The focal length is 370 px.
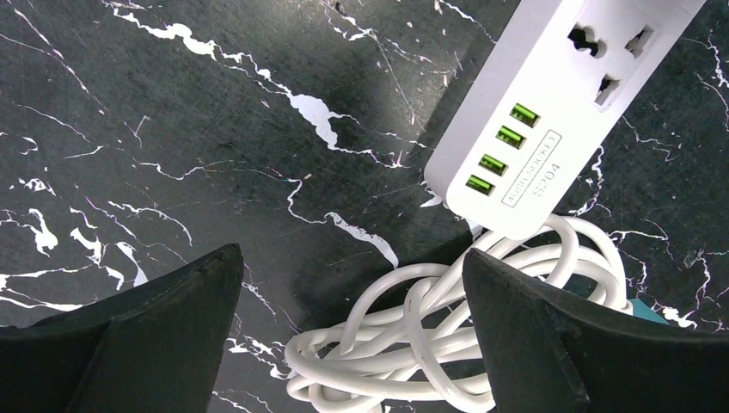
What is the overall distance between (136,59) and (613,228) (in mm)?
246

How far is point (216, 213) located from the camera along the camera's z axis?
174mm

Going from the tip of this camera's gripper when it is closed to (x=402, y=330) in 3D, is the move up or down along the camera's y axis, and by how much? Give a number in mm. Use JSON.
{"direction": "down", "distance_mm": 38}

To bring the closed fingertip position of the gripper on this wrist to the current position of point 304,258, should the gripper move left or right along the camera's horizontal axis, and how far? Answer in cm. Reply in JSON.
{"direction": "left", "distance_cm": 2.5}

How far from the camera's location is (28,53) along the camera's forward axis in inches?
5.49

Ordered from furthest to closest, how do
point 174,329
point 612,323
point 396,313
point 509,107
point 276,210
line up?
point 396,313 → point 276,210 → point 509,107 → point 174,329 → point 612,323

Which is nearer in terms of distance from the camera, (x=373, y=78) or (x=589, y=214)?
(x=373, y=78)

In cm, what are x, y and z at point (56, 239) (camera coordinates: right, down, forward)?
(-13.9, 1.4, 17.0)

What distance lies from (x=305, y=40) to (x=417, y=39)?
0.05 m

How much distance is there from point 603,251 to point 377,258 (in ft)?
0.40

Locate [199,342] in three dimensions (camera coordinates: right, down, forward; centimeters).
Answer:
(-4.7, 3.9, 11.0)

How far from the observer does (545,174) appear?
0.15 meters

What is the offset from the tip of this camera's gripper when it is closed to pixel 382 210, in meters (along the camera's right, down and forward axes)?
(0.015, -0.017, 0.034)

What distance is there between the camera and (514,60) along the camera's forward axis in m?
0.14

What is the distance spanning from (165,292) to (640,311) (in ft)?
0.84

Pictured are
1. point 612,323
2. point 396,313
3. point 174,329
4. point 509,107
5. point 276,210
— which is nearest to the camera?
point 612,323

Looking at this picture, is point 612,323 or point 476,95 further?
point 476,95

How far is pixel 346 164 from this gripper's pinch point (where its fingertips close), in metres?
0.04

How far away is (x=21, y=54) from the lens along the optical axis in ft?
0.46

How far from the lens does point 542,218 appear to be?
15.9 cm

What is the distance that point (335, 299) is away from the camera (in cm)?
20.1

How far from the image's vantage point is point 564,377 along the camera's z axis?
0.08m

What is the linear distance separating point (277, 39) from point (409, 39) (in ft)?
0.18

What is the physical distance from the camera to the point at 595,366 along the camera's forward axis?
67mm

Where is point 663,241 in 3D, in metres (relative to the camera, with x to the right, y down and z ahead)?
(0.177, 0.018, 0.212)

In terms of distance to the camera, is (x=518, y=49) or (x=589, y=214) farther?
(x=589, y=214)

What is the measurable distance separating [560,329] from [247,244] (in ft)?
0.47
